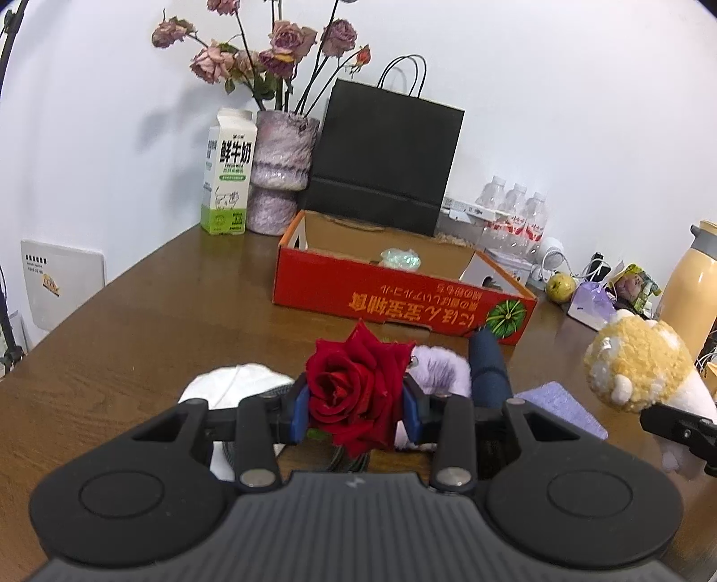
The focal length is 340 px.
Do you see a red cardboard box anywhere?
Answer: Yes.
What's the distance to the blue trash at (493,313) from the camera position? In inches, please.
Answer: Not in view.
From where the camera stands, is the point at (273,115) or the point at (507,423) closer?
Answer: point at (507,423)
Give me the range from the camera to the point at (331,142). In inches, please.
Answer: 22.5
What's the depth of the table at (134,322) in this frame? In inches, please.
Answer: 11.0
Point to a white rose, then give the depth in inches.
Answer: Not found.
